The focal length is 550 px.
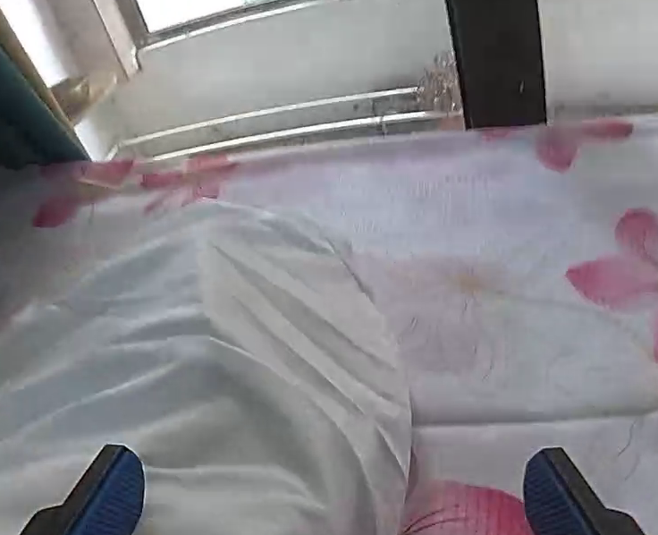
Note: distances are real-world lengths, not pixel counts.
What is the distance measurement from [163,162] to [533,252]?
0.348 metres

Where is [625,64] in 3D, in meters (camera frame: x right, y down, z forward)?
(0.977, -0.692, 1.565)

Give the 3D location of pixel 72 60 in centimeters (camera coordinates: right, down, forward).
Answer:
(-93.1, -77.2, 177.1)

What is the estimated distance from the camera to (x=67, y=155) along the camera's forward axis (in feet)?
1.578

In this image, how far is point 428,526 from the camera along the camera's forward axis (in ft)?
0.595

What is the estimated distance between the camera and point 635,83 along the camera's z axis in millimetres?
1597

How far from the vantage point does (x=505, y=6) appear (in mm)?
389

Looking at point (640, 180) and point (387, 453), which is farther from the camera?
point (640, 180)

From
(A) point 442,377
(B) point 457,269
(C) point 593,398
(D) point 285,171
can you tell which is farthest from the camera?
(D) point 285,171

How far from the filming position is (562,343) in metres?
0.228

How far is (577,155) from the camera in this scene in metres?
0.334

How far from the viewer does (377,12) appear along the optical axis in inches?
65.73

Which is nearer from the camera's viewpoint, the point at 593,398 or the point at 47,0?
the point at 593,398

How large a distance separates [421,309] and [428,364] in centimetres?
3.6

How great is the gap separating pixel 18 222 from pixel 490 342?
0.429 metres

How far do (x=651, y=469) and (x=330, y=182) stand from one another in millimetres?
278

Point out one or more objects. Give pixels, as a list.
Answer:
- garment (179, 397)

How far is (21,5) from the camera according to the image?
1506mm
